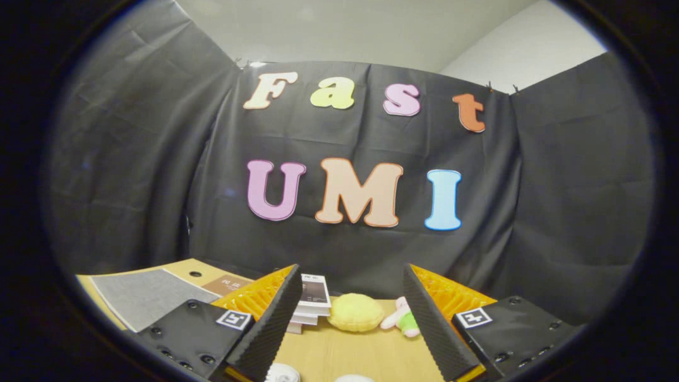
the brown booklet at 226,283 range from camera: 59.0 cm
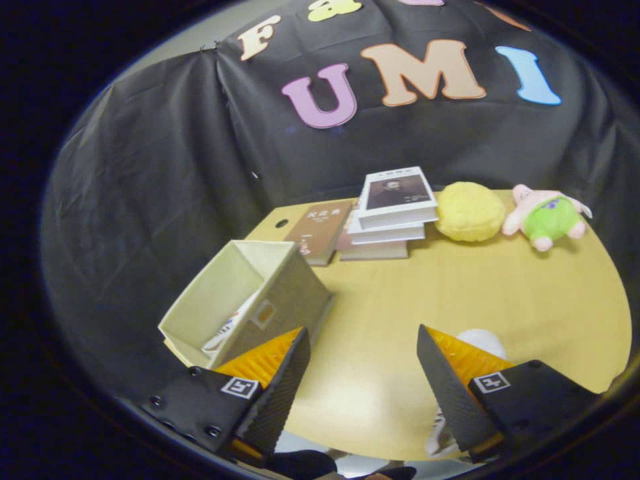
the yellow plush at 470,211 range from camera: 35.7 cm
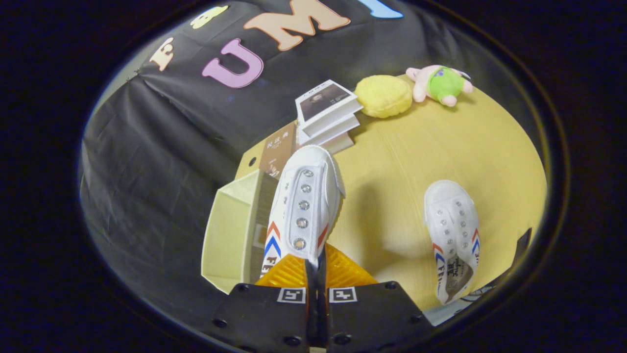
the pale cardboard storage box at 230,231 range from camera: 36.0 cm
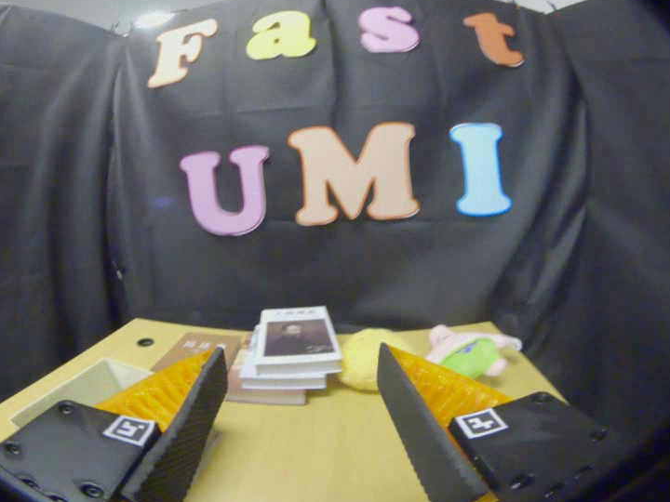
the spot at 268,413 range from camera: 50.2 cm
